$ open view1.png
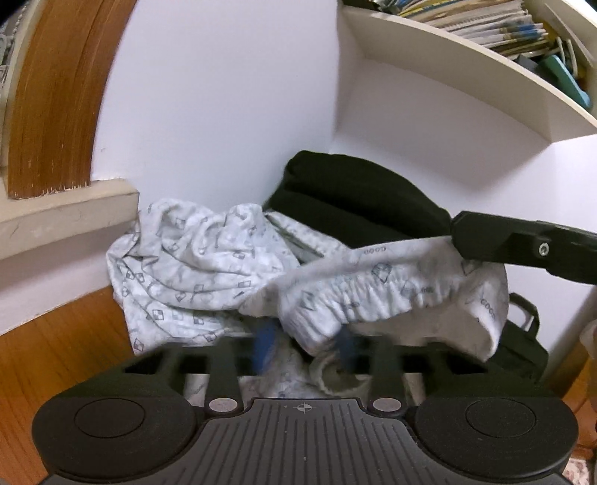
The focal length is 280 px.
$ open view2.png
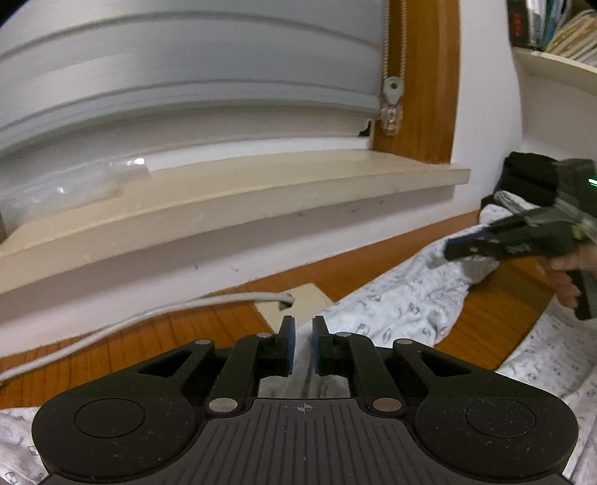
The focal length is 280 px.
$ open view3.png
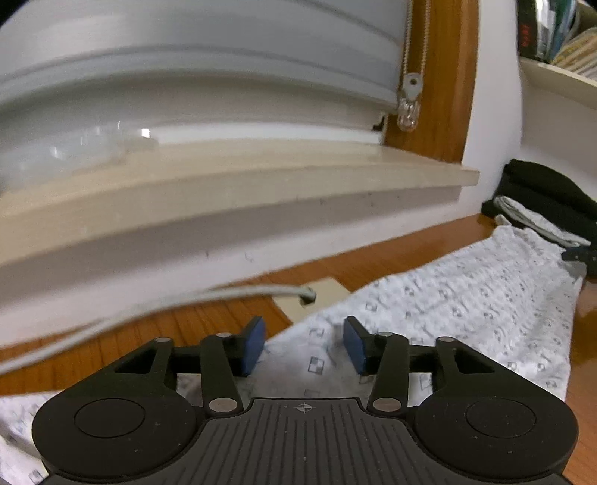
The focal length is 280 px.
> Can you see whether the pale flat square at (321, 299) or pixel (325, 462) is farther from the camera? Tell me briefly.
It would be the pale flat square at (321, 299).
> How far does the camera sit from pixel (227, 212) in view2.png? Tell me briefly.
Approximately 7.7 inches.
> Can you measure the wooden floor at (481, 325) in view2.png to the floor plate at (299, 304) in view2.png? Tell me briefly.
It's about 7.3 inches.
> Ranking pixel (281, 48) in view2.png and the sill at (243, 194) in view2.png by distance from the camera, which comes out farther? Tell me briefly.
Pixel (281, 48) in view2.png lies farther out.
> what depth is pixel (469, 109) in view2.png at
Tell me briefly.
Around 16.2 inches.
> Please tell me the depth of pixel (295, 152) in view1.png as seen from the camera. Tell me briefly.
19.3 inches, roughly.
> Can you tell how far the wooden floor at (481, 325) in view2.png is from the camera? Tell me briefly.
Maybe 9.1 inches.
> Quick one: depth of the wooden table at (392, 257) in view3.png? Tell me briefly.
About 12.4 inches from the camera.
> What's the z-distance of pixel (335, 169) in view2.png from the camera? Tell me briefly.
Pixel (335, 169) in view2.png sits about 10.7 inches away.
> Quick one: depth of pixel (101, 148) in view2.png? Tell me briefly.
Estimated at 8.2 inches.
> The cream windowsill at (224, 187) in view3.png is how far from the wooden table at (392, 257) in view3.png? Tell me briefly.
About 8.8 inches apart.
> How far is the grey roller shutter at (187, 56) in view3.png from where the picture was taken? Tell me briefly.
Around 7.0 inches.
